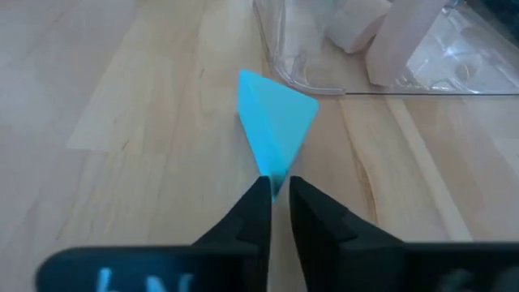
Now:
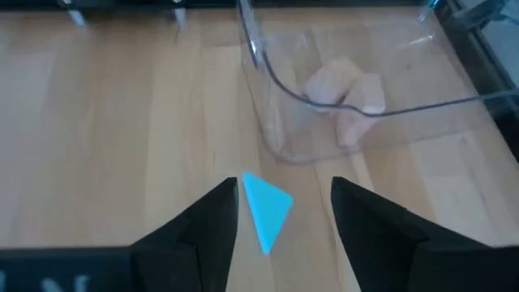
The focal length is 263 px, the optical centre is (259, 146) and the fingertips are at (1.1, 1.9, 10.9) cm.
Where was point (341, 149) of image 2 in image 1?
[374, 90]
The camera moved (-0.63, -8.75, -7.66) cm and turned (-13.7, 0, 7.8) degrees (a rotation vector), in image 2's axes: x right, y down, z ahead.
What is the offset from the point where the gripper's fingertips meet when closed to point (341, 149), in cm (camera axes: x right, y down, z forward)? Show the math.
Match in image 1: (374, 90)
Lens distortion: small
Without the rotation = (374, 90) rotated by (13.7, 0, -7.8) degrees = (371, 2)
Shift in y = 2 - 149 = -147 px
Pixels from centre = 2 - 146 = -144 px
Depth = (focal length * move down - pixels from centre * move ahead) / shift = (263 * (-8.75) - (-144) * (-7.66)) / (-147) = (-2301.25 - 1103.04) / (-147) = -3404.29 / (-147) = 23.2 cm
Right of the camera = (x - centre x) * depth / focal length = (341 - 259) * 23.2 / 263 = 7.2 cm
Down from the camera = (y - centre y) * depth / focal length = (149 - 146) * 23.2 / 263 = 0.3 cm
From the fingertips = (right, down, depth) - fingertips = (7.2, 0.3, 23.2) - (1.1, 1.9, 10.9) = (6.1, -1.6, 12.3) cm
If I closed now, would that point be between the fingertips? no
